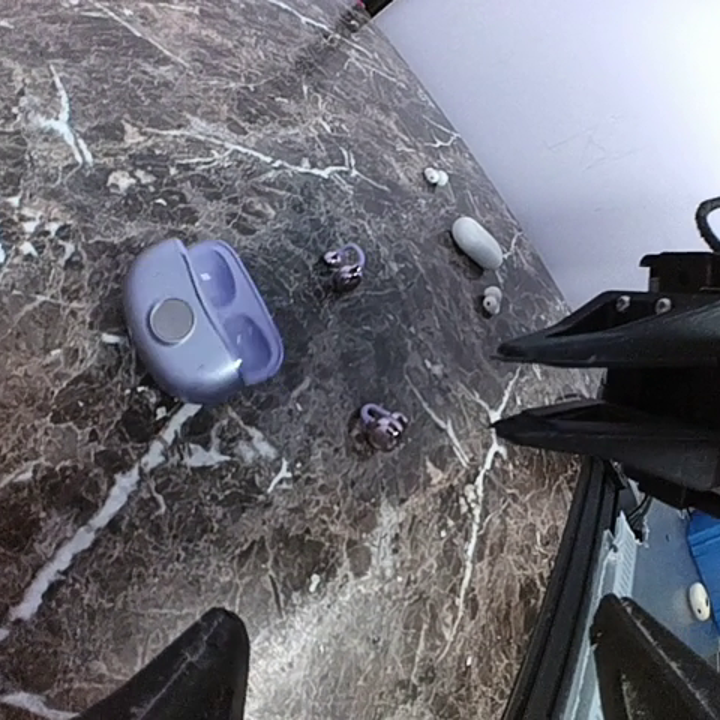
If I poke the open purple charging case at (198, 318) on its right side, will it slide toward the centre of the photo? No
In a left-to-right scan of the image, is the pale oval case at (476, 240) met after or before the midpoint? After
